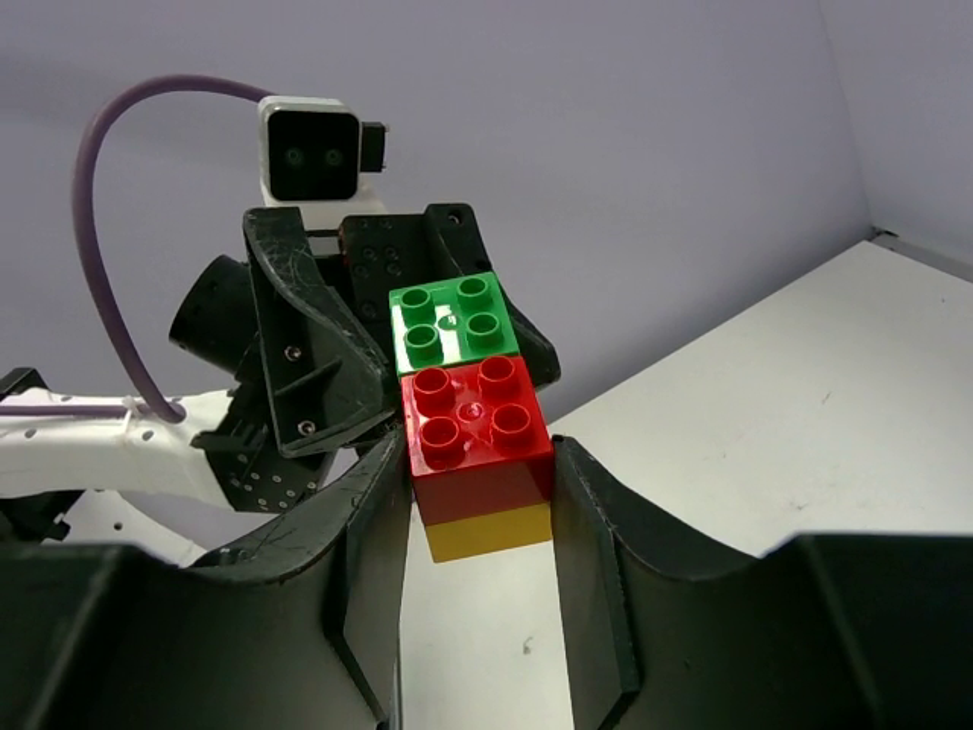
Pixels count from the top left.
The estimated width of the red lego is 3.0 cm.
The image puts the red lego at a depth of 13.0 cm.
